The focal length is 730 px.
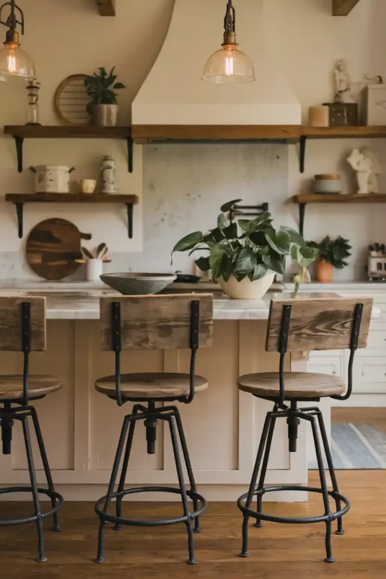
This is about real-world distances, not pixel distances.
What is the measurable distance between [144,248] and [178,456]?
9.97 ft

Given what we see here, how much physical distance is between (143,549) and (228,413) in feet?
2.32

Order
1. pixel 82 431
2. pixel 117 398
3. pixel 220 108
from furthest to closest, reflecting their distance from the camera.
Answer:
pixel 220 108 → pixel 82 431 → pixel 117 398

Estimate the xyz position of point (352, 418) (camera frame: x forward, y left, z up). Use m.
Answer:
(4.91, -1.07, -0.87)

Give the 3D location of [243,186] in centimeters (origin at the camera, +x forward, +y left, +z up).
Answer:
(546, -38, 77)

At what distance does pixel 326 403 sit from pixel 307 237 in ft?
7.60

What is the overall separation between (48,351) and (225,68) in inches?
56.3

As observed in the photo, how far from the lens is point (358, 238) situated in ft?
18.1

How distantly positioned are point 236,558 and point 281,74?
3.47 meters

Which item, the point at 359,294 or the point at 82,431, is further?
the point at 359,294

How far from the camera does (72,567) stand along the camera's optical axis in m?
2.50

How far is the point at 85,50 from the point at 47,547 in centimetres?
386

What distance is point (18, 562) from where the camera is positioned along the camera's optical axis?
254 cm

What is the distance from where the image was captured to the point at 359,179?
537cm

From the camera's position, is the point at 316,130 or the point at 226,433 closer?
the point at 226,433

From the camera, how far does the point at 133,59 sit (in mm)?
5410

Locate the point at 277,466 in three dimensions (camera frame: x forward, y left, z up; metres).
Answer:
(3.12, -0.36, -0.75)

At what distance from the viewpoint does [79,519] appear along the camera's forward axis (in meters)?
2.93

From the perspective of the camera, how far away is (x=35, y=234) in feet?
17.9

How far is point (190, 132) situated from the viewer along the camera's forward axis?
4926 mm

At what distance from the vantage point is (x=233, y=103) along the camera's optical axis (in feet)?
16.1

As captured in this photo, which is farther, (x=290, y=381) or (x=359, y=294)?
(x=359, y=294)

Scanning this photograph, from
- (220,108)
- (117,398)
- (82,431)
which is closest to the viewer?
(117,398)
